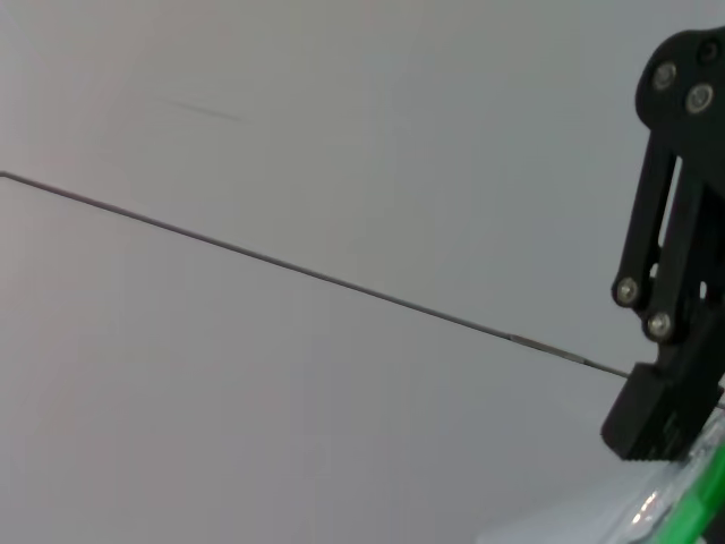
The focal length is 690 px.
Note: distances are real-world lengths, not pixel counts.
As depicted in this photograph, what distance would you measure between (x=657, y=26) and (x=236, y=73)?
25.9 centimetres

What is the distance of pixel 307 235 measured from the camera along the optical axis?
0.413 meters

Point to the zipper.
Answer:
[707, 498]

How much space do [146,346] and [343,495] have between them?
141 millimetres

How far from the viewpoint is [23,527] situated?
0.375 m

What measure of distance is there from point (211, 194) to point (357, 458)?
0.178 m

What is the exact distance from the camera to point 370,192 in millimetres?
417

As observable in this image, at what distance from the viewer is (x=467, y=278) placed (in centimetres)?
41.1

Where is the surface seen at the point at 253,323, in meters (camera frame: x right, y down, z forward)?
(-0.059, 0.028, 0.404)

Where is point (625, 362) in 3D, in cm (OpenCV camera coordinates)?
(16.0, 5.2, 41.2)

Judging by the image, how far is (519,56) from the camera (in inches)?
16.85

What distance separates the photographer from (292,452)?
1.279 feet

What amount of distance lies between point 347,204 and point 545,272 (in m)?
0.125

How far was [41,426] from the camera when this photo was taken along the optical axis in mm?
387

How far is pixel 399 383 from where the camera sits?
40.1 centimetres
